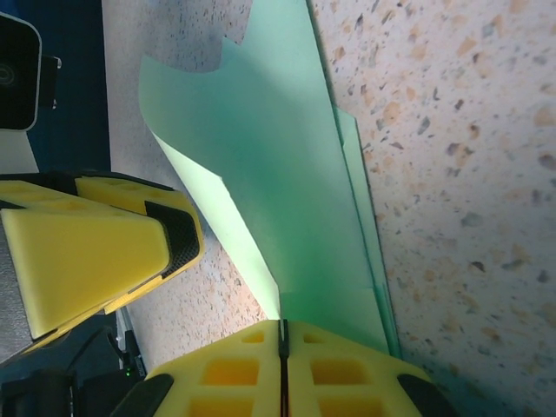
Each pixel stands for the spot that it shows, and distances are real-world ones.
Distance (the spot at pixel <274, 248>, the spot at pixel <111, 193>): 0.068 meters
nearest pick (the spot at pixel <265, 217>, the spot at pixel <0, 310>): The spot at pixel <0, 310>
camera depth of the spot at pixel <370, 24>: 0.077 meters
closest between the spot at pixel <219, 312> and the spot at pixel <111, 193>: The spot at pixel <111, 193>
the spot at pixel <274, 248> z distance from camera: 0.116 meters
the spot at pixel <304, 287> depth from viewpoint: 0.104 meters
